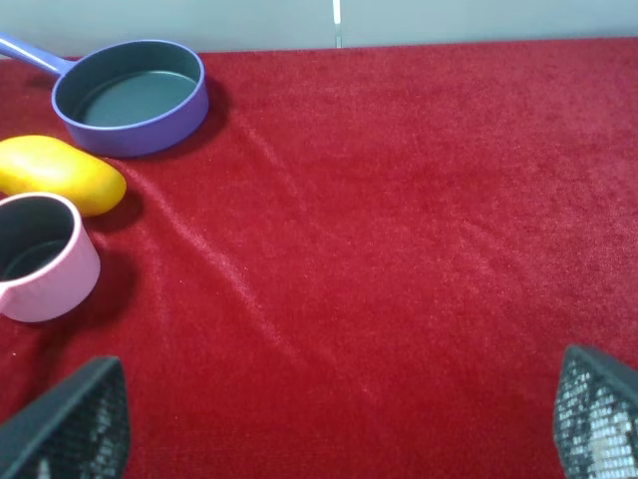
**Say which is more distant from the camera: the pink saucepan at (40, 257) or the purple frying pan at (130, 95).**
It would be the purple frying pan.

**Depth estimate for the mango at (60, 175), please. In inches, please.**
Approximately 19.0 inches.

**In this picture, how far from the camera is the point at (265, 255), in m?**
I'd say 0.479 metres.

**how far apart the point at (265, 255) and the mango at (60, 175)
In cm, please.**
My estimate is 17.3 centimetres.

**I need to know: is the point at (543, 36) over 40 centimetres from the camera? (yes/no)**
yes

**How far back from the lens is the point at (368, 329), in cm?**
Roughly 43.1 centimetres.

